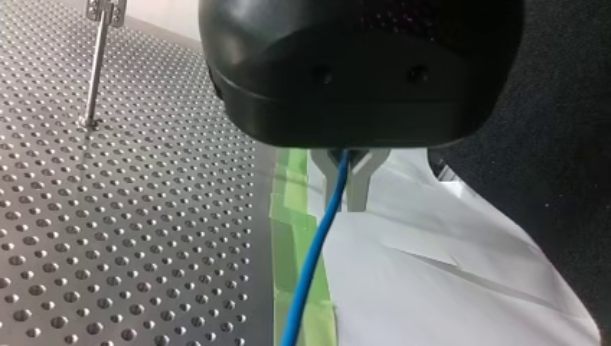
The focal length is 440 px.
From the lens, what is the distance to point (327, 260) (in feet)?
1.35

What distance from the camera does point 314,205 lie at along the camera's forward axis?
1.589 feet

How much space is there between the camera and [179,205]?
391 mm

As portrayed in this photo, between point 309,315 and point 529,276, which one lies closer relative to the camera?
point 309,315

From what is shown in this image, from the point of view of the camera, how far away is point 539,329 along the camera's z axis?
46.2 cm

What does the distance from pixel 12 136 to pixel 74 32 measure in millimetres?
298

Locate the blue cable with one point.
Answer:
(322, 229)

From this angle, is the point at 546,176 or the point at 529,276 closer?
the point at 529,276

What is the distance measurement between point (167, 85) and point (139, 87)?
46 mm

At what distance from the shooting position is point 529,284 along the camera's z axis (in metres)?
0.54

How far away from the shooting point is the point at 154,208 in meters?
0.38

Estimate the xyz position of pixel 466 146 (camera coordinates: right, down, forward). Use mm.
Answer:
(273, -71, 769)

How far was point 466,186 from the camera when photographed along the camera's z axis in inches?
30.00

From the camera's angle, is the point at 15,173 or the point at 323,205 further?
the point at 323,205

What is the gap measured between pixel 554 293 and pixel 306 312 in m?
0.36

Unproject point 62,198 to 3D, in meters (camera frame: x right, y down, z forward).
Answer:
(-0.193, 0.009, 0.343)

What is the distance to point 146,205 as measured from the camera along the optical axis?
0.37 meters

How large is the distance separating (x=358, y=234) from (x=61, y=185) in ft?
0.94
